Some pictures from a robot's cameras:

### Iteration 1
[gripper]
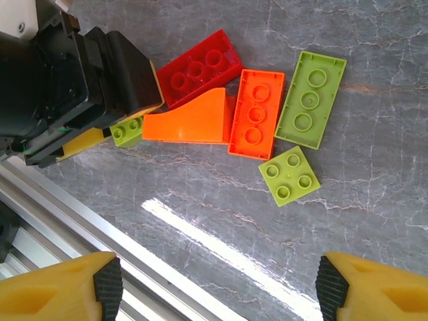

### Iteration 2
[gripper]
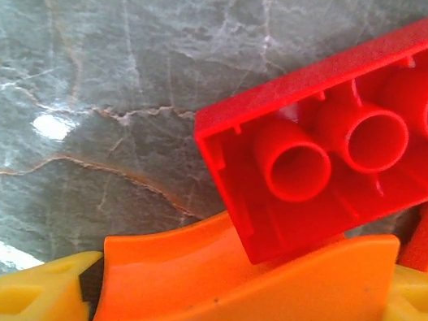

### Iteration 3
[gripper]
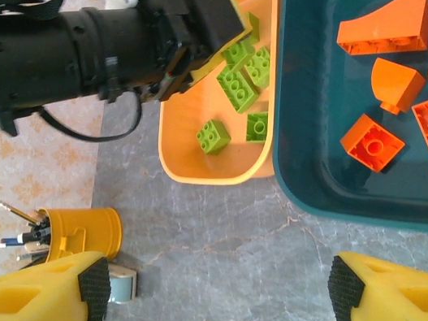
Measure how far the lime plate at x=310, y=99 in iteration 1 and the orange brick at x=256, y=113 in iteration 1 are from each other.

roughly 3.9 cm

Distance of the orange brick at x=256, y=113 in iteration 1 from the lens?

Depth: 23.2 cm.

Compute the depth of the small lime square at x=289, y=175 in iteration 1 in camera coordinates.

Roughly 21.6 cm from the viewpoint.

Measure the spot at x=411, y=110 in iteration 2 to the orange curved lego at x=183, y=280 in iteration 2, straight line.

Around 6.4 cm, point to point.

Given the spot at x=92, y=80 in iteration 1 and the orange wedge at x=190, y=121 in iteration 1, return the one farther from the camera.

That would be the orange wedge at x=190, y=121 in iteration 1.

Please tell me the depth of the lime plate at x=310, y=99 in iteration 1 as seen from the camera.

Roughly 22.0 cm.

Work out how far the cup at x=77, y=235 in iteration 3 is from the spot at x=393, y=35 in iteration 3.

Estimated: 47.4 cm.

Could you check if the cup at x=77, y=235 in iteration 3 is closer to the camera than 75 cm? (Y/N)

Y

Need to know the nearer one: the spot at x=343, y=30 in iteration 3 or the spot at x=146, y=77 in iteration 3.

The spot at x=146, y=77 in iteration 3 is in front.

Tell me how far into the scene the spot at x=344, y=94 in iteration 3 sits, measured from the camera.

That's 29.3 cm.

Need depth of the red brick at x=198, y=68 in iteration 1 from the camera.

Roughly 24.0 cm from the viewpoint.

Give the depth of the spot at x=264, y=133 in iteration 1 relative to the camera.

23.0 cm, roughly.

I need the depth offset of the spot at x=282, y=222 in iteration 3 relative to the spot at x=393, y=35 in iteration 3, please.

Roughly 9.3 cm farther from the camera.

